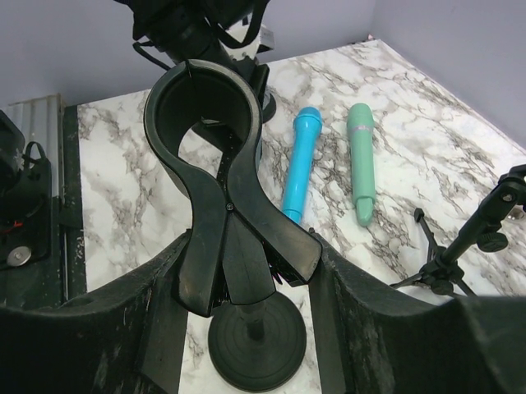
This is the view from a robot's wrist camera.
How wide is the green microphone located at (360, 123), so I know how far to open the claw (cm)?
Somewhere near 3.0 cm.

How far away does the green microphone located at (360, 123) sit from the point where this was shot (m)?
0.530 m from the camera.

